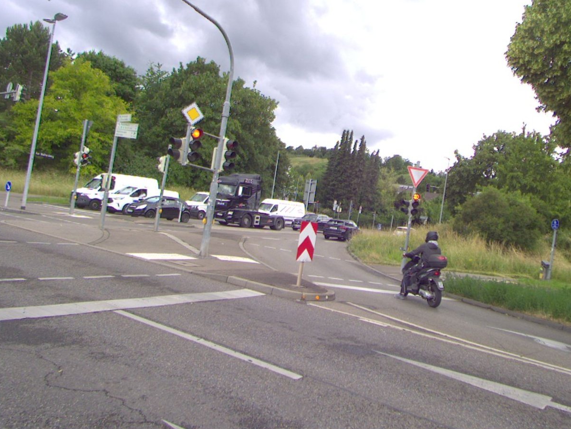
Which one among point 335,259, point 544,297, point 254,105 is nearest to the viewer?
point 544,297

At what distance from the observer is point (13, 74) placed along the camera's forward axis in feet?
166

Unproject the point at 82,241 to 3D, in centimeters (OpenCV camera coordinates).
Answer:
(-533, 68, 1319)

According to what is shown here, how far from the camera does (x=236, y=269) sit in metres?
11.3

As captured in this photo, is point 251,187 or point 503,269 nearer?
point 503,269

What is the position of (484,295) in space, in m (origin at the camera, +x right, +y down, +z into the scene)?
(5.46, 2.14, 12.40)

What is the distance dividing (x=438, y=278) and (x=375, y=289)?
208 centimetres

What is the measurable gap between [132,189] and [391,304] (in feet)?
94.4

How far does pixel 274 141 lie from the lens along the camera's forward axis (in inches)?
2580

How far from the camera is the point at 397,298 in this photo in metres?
10.9

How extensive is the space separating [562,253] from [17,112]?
4927cm

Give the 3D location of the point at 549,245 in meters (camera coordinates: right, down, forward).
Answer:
(16.15, 1.86, 27.27)

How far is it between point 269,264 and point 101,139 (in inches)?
1593

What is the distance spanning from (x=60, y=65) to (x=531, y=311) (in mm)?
54224

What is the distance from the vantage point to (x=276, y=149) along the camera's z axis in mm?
72863

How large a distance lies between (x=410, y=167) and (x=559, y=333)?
9212 mm

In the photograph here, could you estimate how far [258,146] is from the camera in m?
63.2

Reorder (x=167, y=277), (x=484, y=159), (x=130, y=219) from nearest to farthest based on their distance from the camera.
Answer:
(x=167, y=277) → (x=130, y=219) → (x=484, y=159)

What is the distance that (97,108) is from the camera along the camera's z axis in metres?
49.3

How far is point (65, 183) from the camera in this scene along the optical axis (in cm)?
4616

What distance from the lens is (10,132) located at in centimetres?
4768

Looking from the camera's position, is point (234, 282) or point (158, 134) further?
point (158, 134)

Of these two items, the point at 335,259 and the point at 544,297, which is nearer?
the point at 544,297
